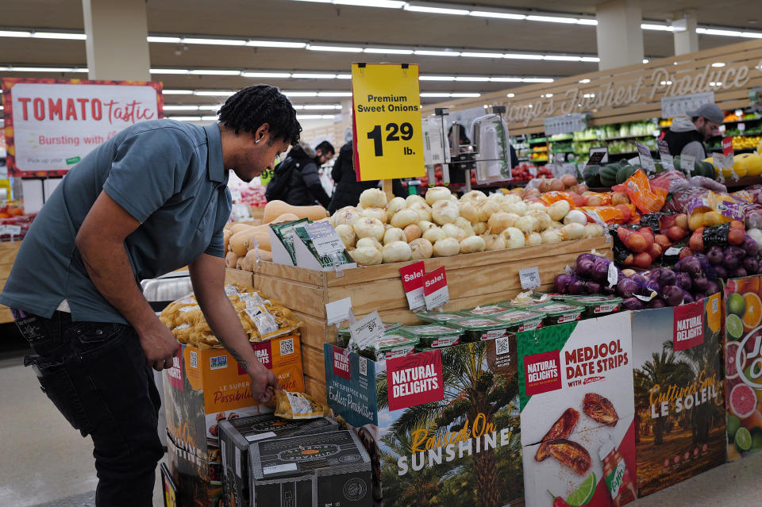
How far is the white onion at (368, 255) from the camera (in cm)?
226.4
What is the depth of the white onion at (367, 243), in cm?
231.6
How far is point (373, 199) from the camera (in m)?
2.721
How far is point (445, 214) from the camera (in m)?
2.605
